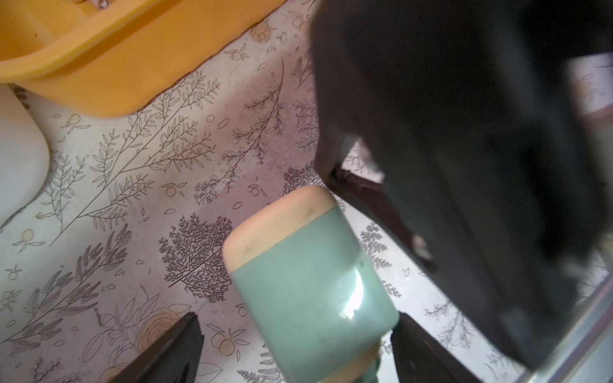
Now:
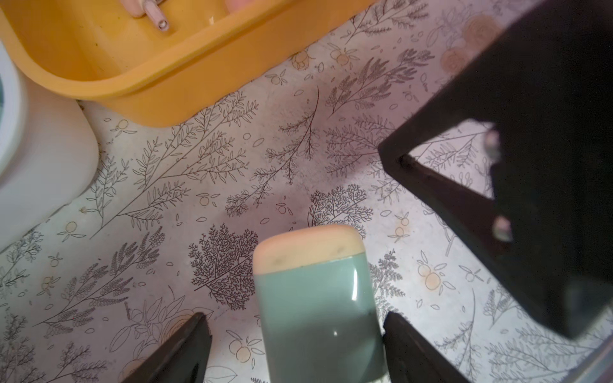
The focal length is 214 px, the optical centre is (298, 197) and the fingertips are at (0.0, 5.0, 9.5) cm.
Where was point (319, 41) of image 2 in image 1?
[279, 9]
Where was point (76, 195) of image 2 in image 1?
[27, 200]
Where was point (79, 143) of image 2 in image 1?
[22, 140]
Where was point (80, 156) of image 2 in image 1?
[27, 156]
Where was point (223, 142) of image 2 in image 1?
[185, 127]
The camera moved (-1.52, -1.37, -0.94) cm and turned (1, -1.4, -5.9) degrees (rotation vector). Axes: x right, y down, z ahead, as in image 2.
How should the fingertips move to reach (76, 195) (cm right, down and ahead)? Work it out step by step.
Same point in image 1: (27, 200)
Lens distortion: small
Without the rotation = (27, 200) rotated by (-1, 1.4, 5.9) degrees = (41, 177)
Disparity in x = 41 − 76 = -35 px
Pixels from centre = 41 − 298 = -257 px
Depth = (focal length × move right − pixels from centre × move ahead) / disparity = (214 × (-1.52) − (-257) × (-0.94)) / (-35) = (-325.28 − 241.58) / (-35) = -566.86 / (-35) = 16.2 cm
Right of the camera = (x − centre x) × depth / focal length = (76 − 298) × 16.2 / 214 = -16.8 cm
Down from the camera = (y − centre y) × depth / focal length = (195 − 197) × 16.2 / 214 = -0.2 cm
From the fingertips = (right, down, depth) − fingertips = (-16.8, -0.2, 16.2) − (0.0, 5.0, 9.5) = (-16.8, -5.2, 6.7) cm
Between the fingers? no
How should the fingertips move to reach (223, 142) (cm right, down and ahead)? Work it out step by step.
Same point in image 1: (185, 127)
Lens distortion: small
Without the rotation = (185, 127) rotated by (-1, 1.4, 5.9) degrees = (200, 121)
Disparity in x = 200 − 223 = -23 px
Pixels from centre = 200 − 298 = -98 px
Depth = (focal length × move right − pixels from centre × move ahead) / disparity = (214 × (-1.52) − (-98) × (-0.94)) / (-23) = (-325.28 − 92.12) / (-23) = -417.4 / (-23) = 18.1 cm
Right of the camera ≈ -6.4 cm
Down from the camera ≈ -4.4 cm
From the fingertips = (right, down, depth) − fingertips = (-6.4, -4.4, 18.1) − (0.0, 5.0, 9.5) = (-6.4, -9.4, 8.6) cm
Between the fingers? no
